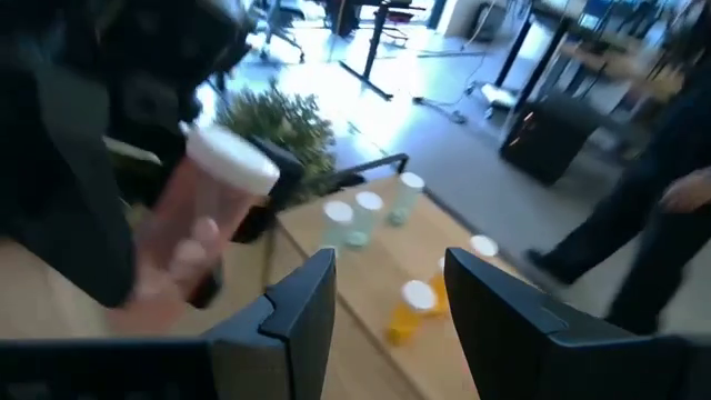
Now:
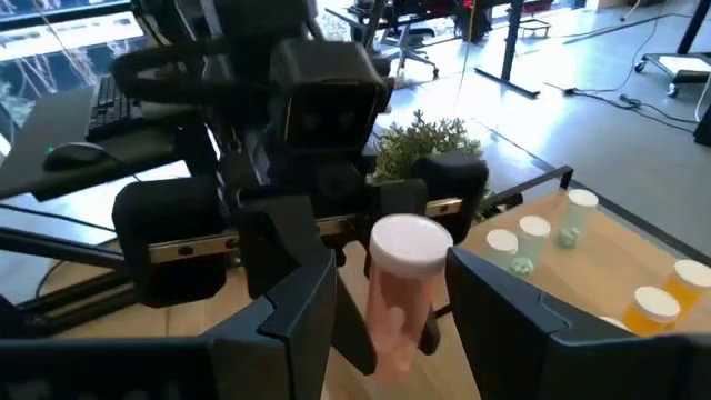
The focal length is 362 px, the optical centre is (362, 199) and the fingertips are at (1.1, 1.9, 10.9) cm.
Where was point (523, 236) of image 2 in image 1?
[358, 208]
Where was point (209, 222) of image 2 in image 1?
out of view
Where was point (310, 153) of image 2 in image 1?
[122, 58]
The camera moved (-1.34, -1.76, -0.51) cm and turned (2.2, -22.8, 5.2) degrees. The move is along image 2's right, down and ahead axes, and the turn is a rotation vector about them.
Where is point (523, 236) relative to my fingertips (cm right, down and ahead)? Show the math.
Same point in image 1: (358, 208)
Lens distortion: small
Corrected for the turn = (358, 208) rotated by (-2.2, 22.8, -5.2) degrees = (511, 217)
Parallax in y = 217 - 236 = -19 px
Pixels from centre = 217 - 199 = 18 px
Depth = (focal length * move down - pixels from centre * move ahead) / parallax = (362 * (-1.76) - 18 * (-0.51)) / (-19) = (-637.12 - (-9.18)) / (-19) = -627.94 / (-19) = 33.0 cm
Right of the camera = (x - centre x) * depth / focal length = (523 - 362) * 33.0 / 362 = 14.7 cm
Down from the camera = (y - centre y) * depth / focal length = (236 - 199) * 33.0 / 362 = 3.4 cm
From the fingertips = (right, down, depth) - fingertips = (14.7, 3.4, 33.0) - (1.1, 1.9, 10.9) = (13.6, 1.5, 22.1) cm
Between the fingers? no
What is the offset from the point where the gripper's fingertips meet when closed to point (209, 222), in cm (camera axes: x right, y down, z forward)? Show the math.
Same point in image 1: out of view, so can't triangulate
Depth ≈ 16.1 cm
Right of the camera = (x - centre x) * depth / focal length = (209 - 362) * 16.1 / 362 = -6.8 cm
Down from the camera = (y - centre y) * depth / focal length = (222 - 199) * 16.1 / 362 = 1.0 cm
From the fingertips = (right, down, depth) - fingertips = (-6.8, 1.0, 16.1) - (1.1, 1.9, 10.9) = (-7.9, -0.9, 5.2) cm
Between the fingers? no
